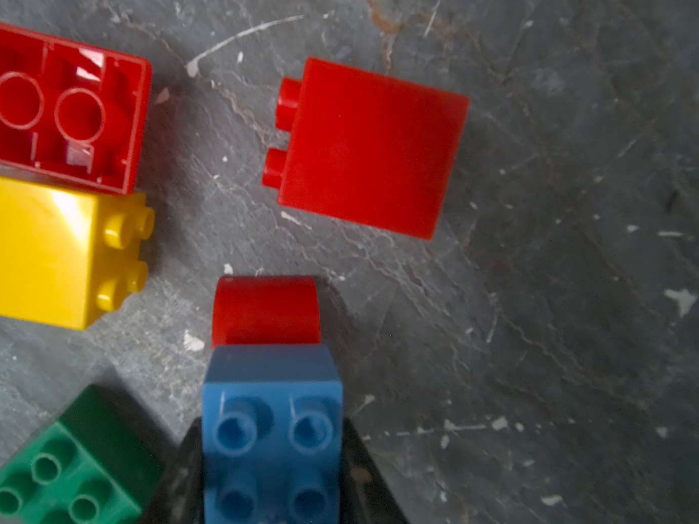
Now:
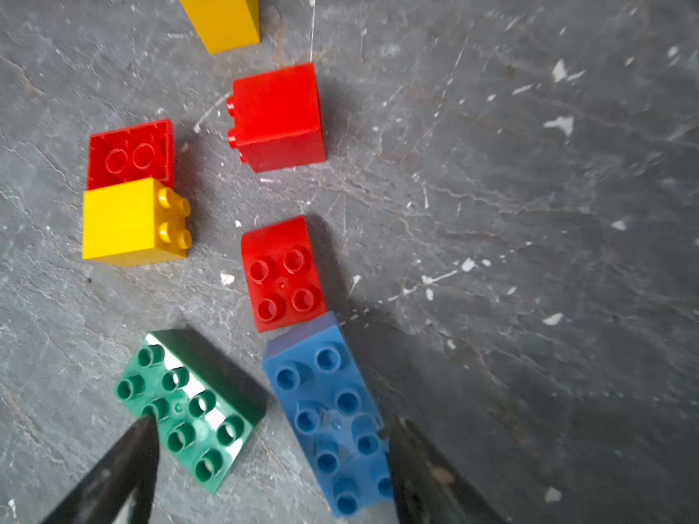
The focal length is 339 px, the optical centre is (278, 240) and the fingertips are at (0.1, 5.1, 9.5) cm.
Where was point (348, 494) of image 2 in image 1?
out of view
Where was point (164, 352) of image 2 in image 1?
[79, 456]
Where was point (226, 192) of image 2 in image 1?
[220, 212]
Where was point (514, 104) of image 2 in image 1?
[651, 249]
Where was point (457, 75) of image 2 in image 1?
[611, 174]
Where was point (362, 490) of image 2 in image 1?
out of view
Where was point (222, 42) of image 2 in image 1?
out of view
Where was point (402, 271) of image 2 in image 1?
[426, 407]
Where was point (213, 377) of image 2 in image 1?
[144, 486]
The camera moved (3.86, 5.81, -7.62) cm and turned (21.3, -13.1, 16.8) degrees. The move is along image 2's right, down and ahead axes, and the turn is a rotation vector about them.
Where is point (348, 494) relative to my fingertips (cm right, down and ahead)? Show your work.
Same point in image 1: out of view, so can't triangulate
Depth ≈ 12.2 cm
Right of the camera ≈ 2.6 cm
Down from the camera ≈ 8.5 cm
Offset = (right, down, depth) - fingertips = (2.6, 8.5, 12.2) - (0.1, 5.1, 9.5) = (2.5, 3.4, 2.7) cm
Between the fingers? no
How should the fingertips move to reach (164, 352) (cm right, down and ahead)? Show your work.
Same point in image 1: (79, 456)
Lens distortion: small
Corrected for the turn = (79, 456) rotated by (-21.3, 13.1, -16.8) degrees = (222, 723)
Disparity in y = 723 - 352 = 371 px
Pixels from centre = 723 - 240 = 483 px
Depth = (focal length · move down - pixels from centre · move ahead) / disparity = (339 · 5.81 - 483 · (-7.62)) / 371 = (1969.59 - (-3680.46)) / 371 = 5650.05 / 371 = 15.2 cm
Right of the camera ≈ -5.1 cm
Down from the camera ≈ 4.7 cm
Offset = (right, down, depth) - fingertips = (-5.1, 4.7, 15.2) - (0.1, 5.1, 9.5) = (-5.2, -0.4, 5.7) cm
Between the fingers? no
